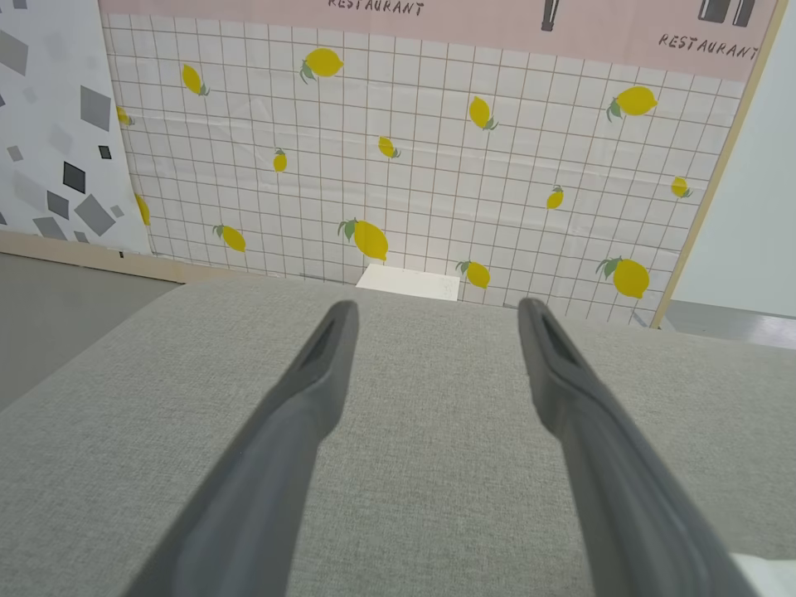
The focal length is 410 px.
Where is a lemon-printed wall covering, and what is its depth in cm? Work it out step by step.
Pixel: (494, 167)
Edge pixels: (123, 128), (698, 203)
Size in the image = √((698 − 123)² + (203 − 128)²) = 580 px
Actual size ≈ 119.2 cm
Depth = focal length × actual size ÷ size in the image = 410 × 119.2 ÷ 580 = 84.3 cm
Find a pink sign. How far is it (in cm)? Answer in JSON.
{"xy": [682, 36], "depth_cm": 66.0}
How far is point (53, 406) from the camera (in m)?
0.269
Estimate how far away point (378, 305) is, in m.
0.404
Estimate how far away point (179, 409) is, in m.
0.272
